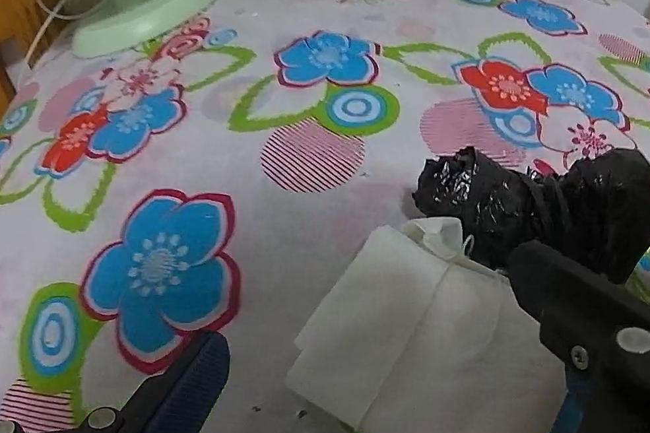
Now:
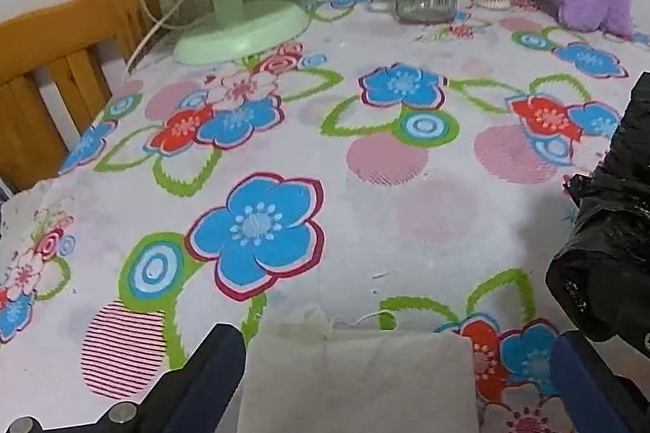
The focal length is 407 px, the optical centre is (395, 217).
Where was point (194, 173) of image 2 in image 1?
[86, 198]
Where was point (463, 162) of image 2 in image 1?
[408, 152]
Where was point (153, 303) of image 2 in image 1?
[57, 380]
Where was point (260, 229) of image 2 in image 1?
[163, 270]
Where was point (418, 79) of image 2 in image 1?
[345, 48]
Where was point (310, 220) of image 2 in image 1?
[221, 252]
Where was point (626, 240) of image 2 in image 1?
moved
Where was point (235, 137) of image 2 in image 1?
[131, 144]
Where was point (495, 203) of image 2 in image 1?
hidden
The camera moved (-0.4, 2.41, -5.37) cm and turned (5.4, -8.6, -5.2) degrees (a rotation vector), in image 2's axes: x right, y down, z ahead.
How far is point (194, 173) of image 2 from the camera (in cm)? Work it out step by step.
In image 1: (86, 198)
Lens distortion: too large to triangulate
Depth by eye ≈ 26.0 cm
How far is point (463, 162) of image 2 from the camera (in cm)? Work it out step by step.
In image 1: (408, 152)
Lens distortion: small
Without the rotation = (408, 152) rotated by (-5.4, 8.6, 5.2) degrees = (474, 194)
Parallax in y = 194 - 162 = 32 px
Pixels from centre = 194 - 217 = -23 px
Depth = (focal length * move down - pixels from centre * move ahead) / parallax = (407 * 2.41 - (-23) * (-5.37)) / 32 = (980.87 - 123.51) / 32 = 857.36 / 32 = 26.8 cm
